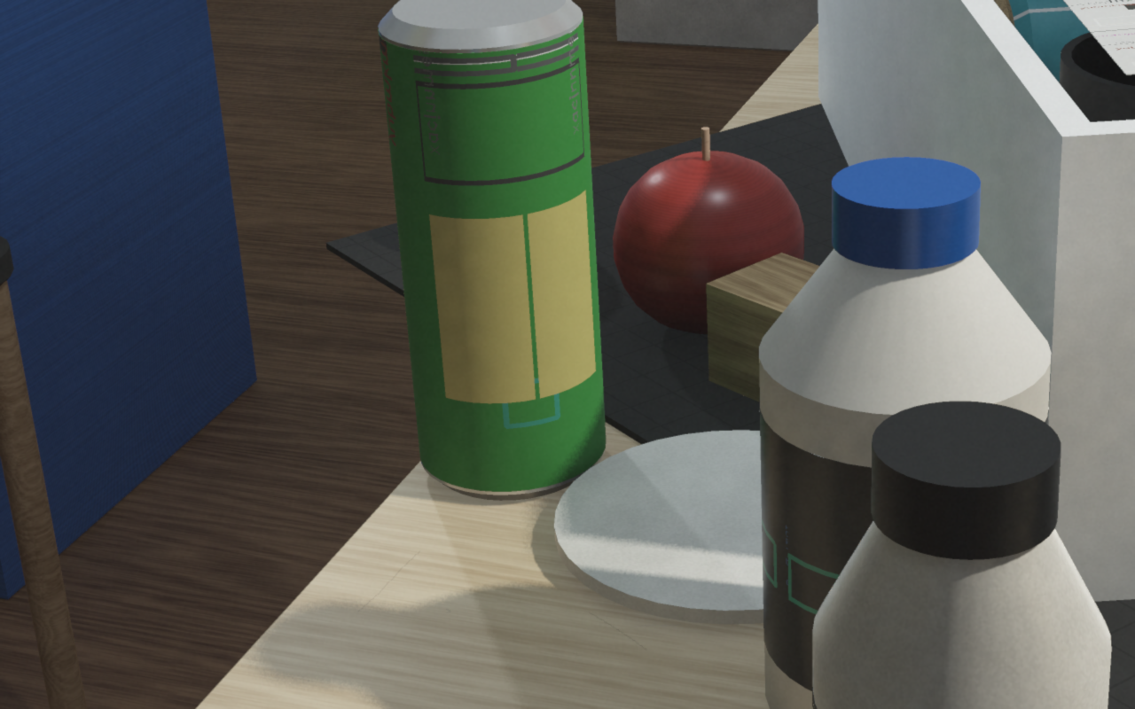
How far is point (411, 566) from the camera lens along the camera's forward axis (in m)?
0.537

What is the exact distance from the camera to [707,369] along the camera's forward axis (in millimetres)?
629

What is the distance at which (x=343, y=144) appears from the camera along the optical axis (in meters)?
3.024

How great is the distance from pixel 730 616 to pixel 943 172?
0.433ft

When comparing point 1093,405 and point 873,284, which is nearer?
point 873,284

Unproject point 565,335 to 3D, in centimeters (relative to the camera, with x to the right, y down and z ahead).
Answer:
(-0.1, -0.5, 54.8)

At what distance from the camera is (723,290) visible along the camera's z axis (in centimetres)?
60.3

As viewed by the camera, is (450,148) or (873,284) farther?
(450,148)

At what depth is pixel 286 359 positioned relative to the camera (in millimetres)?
2352

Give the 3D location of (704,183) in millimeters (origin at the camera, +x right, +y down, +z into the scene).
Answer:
(42, -52, 625)

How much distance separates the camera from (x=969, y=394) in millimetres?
408

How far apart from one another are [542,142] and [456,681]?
5.43 inches

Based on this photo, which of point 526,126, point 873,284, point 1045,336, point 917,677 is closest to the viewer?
point 917,677

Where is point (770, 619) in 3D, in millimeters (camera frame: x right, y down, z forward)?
(45, 59, 454)

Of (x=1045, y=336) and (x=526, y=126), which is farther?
(x=526, y=126)

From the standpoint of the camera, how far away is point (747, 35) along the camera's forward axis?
10.922 feet

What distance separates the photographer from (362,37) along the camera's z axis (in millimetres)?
3532

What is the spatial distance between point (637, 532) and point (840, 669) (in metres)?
0.199

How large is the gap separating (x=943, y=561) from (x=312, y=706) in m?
0.203

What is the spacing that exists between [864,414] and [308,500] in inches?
65.81

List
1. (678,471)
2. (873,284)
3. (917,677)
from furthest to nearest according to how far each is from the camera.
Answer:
(678,471) > (873,284) > (917,677)

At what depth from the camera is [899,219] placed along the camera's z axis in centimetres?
40.6

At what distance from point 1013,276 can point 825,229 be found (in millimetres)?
222
